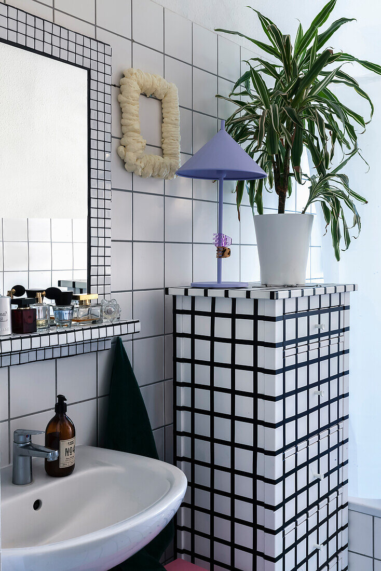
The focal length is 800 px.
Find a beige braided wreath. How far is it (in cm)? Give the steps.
Location: (134, 127)
Endpoints: (143, 71), (157, 177)
Span in the image = √((157 - 143)² + (177 - 71)²) = 107 px
Actual span ≈ 29.3 cm
Distance from the camera = focal length · actual span / span in the image = 800 · 29.3 / 107 = 219.1 cm
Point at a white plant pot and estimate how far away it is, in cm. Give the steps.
Location: (283, 247)
Endpoints: (282, 285), (284, 214)
Span in the image = √((284 - 282)² + (285 - 214)²) = 71 px
Actual span ≈ 20.3 cm
Distance from the camera = focal length · actual span / span in the image = 800 · 20.3 / 71 = 228.7 cm
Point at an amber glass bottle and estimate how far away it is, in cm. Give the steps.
Location: (60, 440)
Endpoints: (60, 394), (61, 476)
Span in the image = √((61 - 60)² + (476 - 394)²) = 82 px
Actual span ≈ 19.5 cm
Distance from the camera = focal length · actual span / span in the image = 800 · 19.5 / 82 = 190.2 cm
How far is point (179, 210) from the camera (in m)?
2.355
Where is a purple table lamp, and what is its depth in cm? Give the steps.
Location: (221, 169)
Endpoints: (220, 286), (221, 121)
Span in the image = √((221 - 220)² + (286 - 121)²) = 165 px
Actual span ≈ 44.9 cm
Distance from the camera = focal length · actual span / span in the image = 800 · 44.9 / 165 = 217.7 cm
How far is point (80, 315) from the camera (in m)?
1.940
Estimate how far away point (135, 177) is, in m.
2.197
